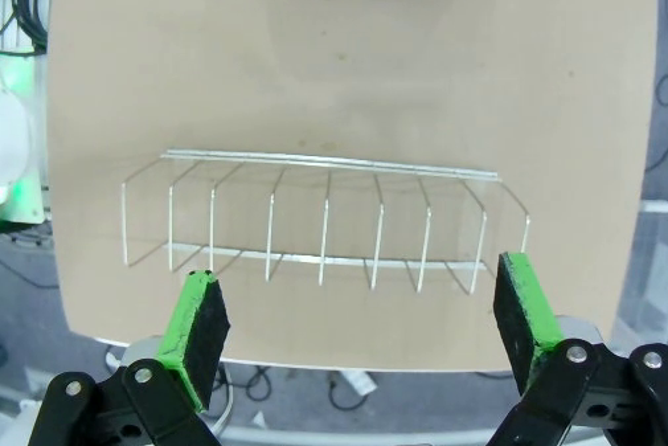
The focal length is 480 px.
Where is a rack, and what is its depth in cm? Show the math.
Location: (271, 211)
Endpoints: (318, 283), (329, 157)
Span in pixels = √((329 - 318)² + (283 - 157)²) = 126 px
True span ≈ 11.7 cm
Depth = focal length · true span / span in pixels = 480 · 11.7 / 126 = 44.6 cm
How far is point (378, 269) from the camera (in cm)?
43.4
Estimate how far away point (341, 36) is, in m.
0.406
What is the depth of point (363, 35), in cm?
40.7
